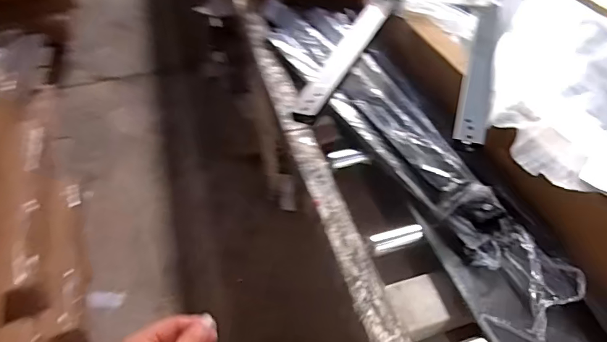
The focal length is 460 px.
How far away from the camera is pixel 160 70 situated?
2.75 metres

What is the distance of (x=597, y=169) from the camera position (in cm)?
60.0

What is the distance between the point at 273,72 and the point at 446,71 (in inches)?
14.93

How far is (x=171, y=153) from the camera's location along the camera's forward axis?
229.7cm

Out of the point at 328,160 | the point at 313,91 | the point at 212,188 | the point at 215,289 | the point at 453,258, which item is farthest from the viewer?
the point at 212,188

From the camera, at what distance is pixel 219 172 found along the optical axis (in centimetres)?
214.3

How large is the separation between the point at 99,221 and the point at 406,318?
1662 millimetres

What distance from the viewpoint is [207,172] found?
85.32 inches

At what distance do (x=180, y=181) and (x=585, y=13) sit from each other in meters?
1.72

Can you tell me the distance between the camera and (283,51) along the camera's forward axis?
1.08 m

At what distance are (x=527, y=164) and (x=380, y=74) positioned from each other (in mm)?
417

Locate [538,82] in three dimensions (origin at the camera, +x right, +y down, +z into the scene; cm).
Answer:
(38.8, -14.6, 73.0)

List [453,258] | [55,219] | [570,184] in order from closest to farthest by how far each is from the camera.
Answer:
[570,184], [453,258], [55,219]

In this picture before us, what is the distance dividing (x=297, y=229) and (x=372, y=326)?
1.25 m

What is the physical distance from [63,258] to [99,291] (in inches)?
21.69

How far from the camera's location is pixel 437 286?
0.66 meters

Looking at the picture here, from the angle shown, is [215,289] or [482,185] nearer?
[482,185]

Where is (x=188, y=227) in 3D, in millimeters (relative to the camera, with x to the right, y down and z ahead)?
(-466, 232, 1937)

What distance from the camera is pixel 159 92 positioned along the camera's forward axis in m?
2.62

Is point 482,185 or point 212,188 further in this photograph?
point 212,188

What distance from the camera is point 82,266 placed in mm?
1341

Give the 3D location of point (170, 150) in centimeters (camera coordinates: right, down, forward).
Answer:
(-63.9, -9.6, 231.5)

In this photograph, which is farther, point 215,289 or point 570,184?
point 215,289
